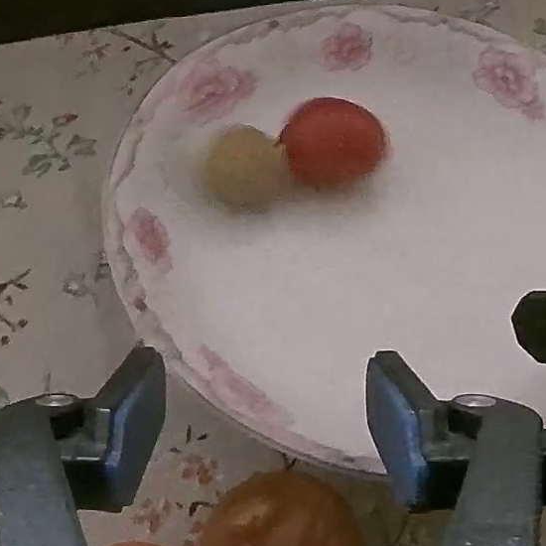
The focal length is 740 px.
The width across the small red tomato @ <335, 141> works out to 3.5 centimeters.
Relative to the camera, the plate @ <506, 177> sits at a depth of 26.4 centimeters.
